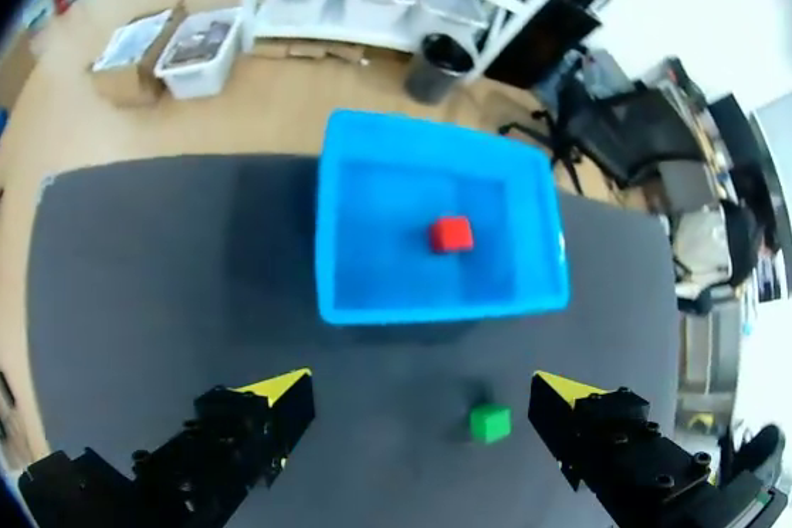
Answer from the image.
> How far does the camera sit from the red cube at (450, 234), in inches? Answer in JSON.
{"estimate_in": 10.9}
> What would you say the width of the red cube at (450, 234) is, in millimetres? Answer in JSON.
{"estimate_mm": 41}
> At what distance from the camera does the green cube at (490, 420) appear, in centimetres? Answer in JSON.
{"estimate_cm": 26.4}
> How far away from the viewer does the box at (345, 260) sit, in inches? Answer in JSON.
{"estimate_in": 10.5}
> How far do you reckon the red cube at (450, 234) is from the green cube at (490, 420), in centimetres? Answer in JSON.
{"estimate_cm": 18.8}
